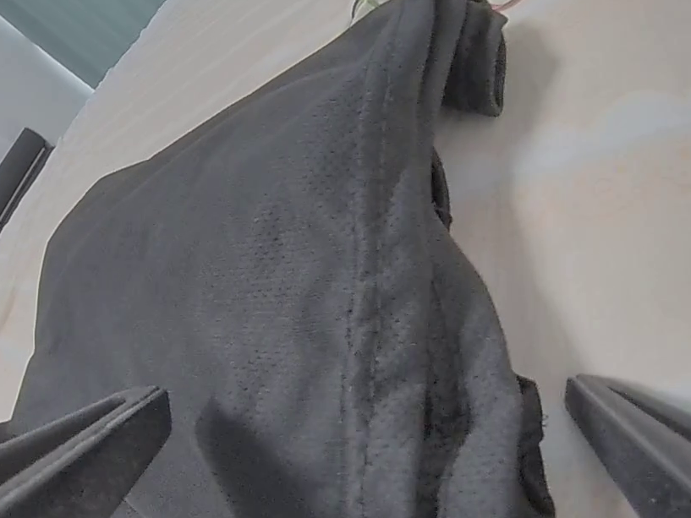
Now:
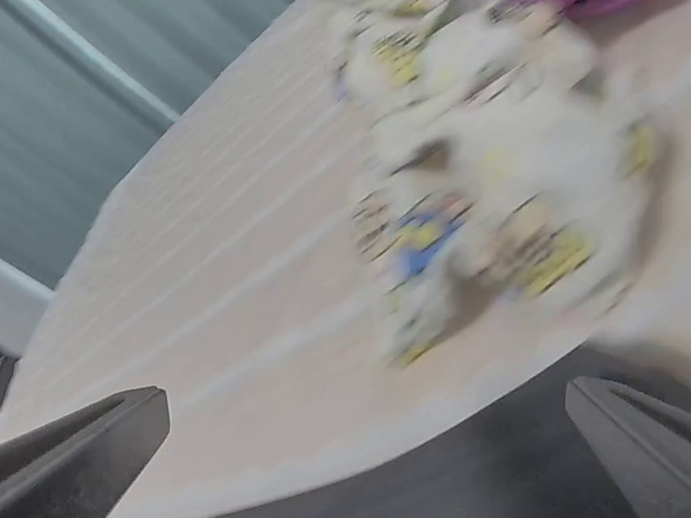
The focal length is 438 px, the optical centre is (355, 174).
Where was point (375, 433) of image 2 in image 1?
hidden
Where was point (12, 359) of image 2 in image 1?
[48, 149]
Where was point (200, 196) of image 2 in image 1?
out of view
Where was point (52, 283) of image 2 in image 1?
[97, 81]
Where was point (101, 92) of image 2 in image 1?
out of view
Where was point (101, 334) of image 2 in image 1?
[136, 93]
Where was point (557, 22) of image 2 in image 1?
out of view
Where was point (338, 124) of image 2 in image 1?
out of view
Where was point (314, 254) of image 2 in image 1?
out of view
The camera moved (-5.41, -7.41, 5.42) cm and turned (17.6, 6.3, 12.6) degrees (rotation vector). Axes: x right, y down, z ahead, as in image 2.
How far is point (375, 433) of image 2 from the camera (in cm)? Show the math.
Same point in image 1: hidden, so can't triangulate
Estimated depth ≈ 17.1 cm
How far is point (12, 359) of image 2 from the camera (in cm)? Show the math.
Same point in image 1: (48, 149)
Lens distortion: too large to triangulate
Estimated depth ≈ 183.1 cm
